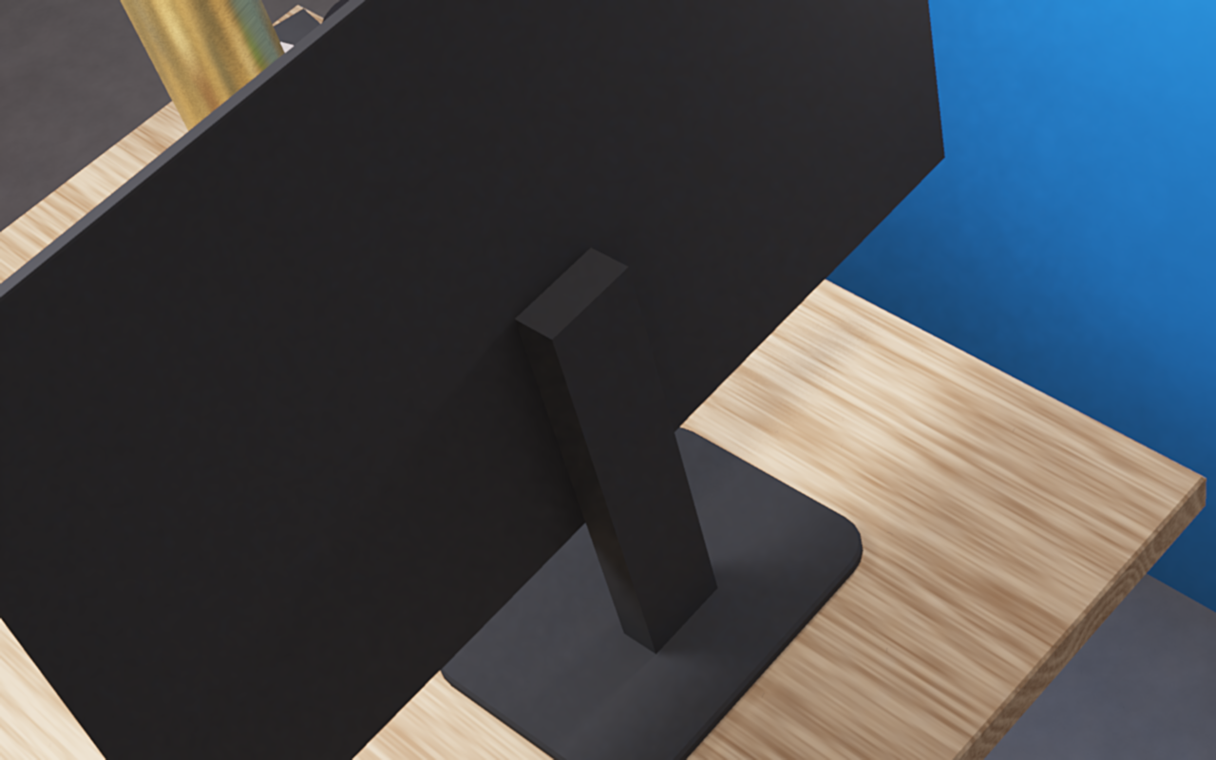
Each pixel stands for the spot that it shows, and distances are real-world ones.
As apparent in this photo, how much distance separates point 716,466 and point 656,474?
16.5cm

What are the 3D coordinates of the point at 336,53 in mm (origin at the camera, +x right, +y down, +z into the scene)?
(-109, -131, 818)

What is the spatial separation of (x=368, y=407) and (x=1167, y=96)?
812 millimetres

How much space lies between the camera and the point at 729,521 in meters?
1.211

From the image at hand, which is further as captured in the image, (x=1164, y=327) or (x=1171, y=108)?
(x=1164, y=327)

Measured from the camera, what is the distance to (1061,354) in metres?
1.832

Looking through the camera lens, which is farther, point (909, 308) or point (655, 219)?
point (909, 308)

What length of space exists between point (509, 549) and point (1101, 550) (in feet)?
1.135

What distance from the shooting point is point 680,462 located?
1092mm

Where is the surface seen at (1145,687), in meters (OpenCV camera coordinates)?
(0.500, 0.286, 1.899)

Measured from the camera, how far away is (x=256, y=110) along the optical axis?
0.799 metres

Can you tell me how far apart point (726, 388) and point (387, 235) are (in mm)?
447

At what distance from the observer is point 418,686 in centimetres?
104.5

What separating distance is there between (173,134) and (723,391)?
53.4cm

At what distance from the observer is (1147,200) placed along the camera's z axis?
160.3 cm

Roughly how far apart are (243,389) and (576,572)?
0.391 meters

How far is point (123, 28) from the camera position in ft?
9.552

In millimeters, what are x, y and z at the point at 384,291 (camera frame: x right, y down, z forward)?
(-98, -39, 899)

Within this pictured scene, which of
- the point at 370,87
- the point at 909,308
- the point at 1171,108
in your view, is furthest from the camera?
the point at 909,308

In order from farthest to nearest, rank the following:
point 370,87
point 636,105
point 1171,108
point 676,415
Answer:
point 1171,108
point 676,415
point 636,105
point 370,87

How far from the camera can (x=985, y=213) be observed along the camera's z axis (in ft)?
5.809

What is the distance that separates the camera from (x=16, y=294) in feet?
2.457

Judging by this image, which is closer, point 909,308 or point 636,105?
point 636,105
